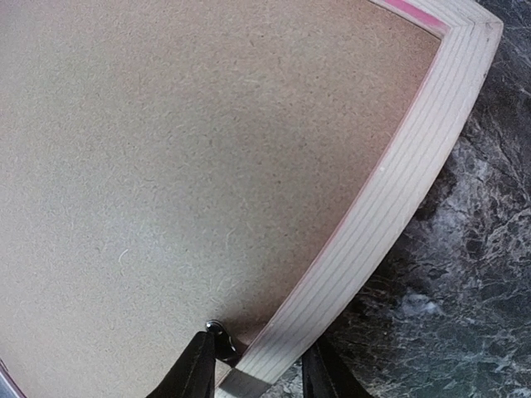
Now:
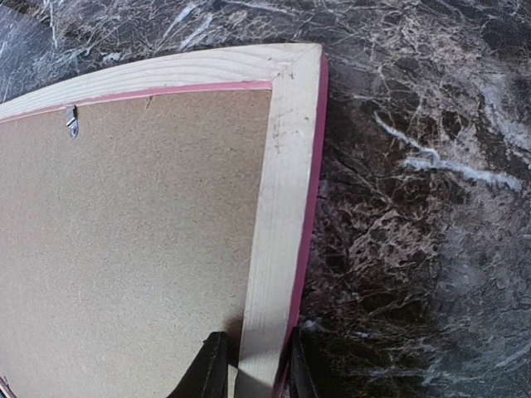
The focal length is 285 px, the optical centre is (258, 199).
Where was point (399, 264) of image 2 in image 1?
[519, 259]
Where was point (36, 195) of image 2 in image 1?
[61, 100]
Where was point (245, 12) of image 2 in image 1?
out of view
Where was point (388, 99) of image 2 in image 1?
out of view
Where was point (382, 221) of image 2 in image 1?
[519, 217]
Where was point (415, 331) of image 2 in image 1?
[509, 322]
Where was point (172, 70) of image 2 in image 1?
out of view
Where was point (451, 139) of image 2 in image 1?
out of view
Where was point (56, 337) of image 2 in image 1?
[67, 288]
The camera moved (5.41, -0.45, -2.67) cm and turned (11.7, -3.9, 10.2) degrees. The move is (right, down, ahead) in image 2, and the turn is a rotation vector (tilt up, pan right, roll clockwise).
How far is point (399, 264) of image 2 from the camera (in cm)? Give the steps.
Same point in image 1: (519, 259)
Lens distortion: too large to triangulate
Depth ≈ 8.7 cm
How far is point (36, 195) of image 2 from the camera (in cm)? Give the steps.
Same point in image 1: (61, 100)
Lens distortion: too large to triangulate
Depth ≈ 15.0 cm
